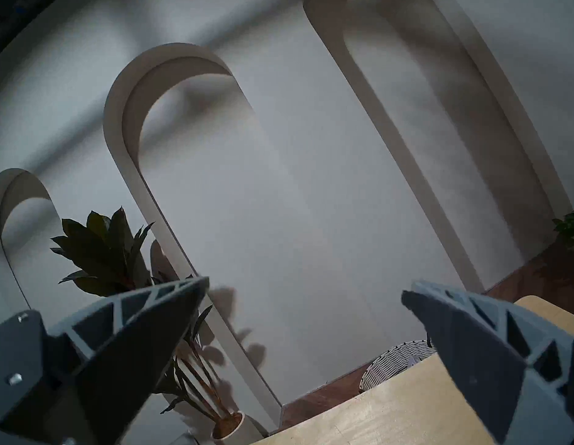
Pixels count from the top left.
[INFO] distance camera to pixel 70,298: 74 in.
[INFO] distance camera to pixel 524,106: 54 in.
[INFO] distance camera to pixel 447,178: 64 in.
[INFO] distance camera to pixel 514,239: 64 in.
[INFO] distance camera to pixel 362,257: 61 in.
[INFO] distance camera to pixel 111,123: 65 in.
